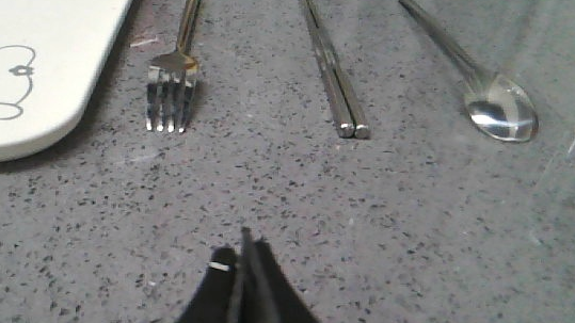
Prompt: Starting from the current fingertip position, how should the arm move in the gripper frame to reach the silver fork at (175,70)? Use a full sentence.
Response: The displacement from the fingertips to the silver fork at (175,70) in the end-effector frame is 1.3 inches to the left, 0.6 inches up and 6.0 inches forward.

Prompt: Could you work out how far sideways the hand must move to line up with the spoon at (478,80)? Use a full sentence.
Response: The off-center distance of the spoon at (478,80) from the gripper centerline is 5.2 inches to the right.

